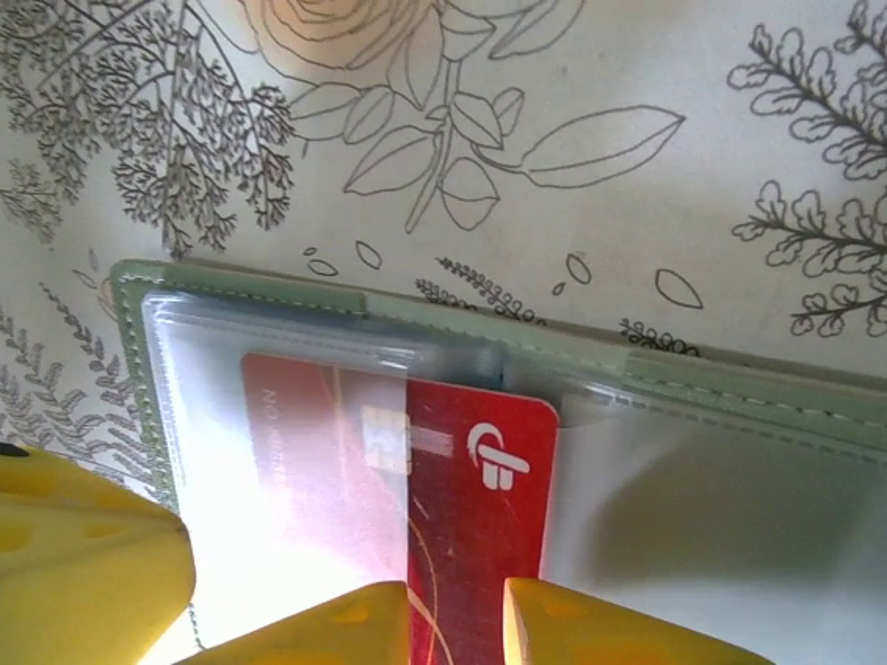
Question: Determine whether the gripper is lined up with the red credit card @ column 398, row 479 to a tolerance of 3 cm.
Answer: yes

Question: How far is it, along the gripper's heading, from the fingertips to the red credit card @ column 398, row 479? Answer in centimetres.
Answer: About 1.1 cm, forward only.

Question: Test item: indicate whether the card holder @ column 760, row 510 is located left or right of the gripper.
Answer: Should be right.

